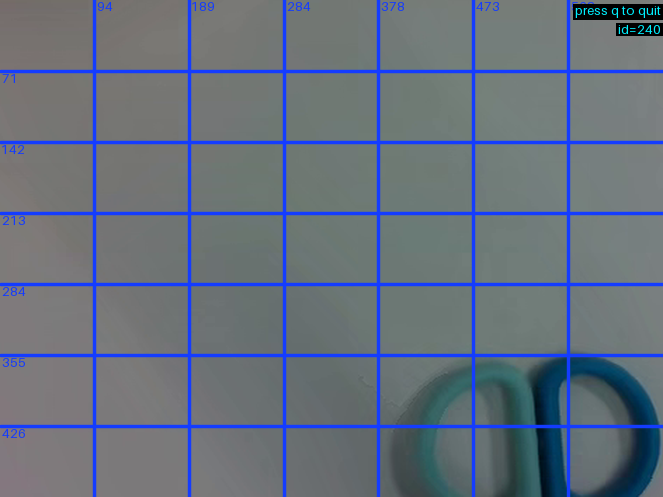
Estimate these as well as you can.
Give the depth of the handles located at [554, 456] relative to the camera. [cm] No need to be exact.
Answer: 19
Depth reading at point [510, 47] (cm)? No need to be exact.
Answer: 20
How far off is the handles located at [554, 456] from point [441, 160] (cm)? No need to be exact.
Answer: 7
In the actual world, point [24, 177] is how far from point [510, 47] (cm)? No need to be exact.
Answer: 11
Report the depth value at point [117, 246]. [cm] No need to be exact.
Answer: 19
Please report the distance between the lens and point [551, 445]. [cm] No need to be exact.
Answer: 19
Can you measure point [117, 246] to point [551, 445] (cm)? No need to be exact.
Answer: 11
